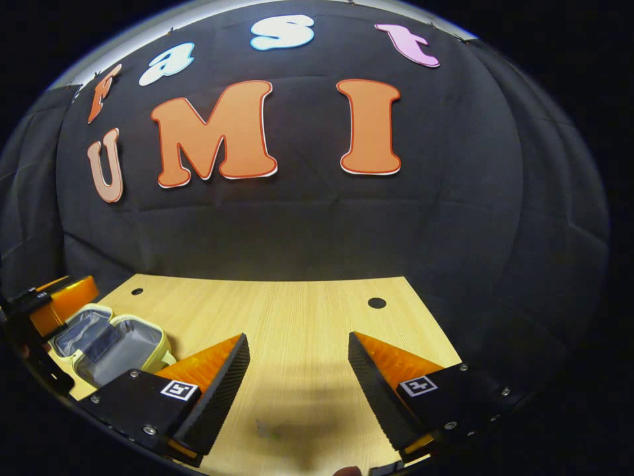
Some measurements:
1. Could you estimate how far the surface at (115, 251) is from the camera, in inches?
22.7 inches
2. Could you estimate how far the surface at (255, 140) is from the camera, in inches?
17.7 inches
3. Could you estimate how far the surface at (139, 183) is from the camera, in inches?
18.3 inches
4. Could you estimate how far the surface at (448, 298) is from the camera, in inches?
25.5 inches
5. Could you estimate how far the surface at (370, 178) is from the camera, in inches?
20.3 inches
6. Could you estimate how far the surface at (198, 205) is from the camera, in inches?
20.6 inches
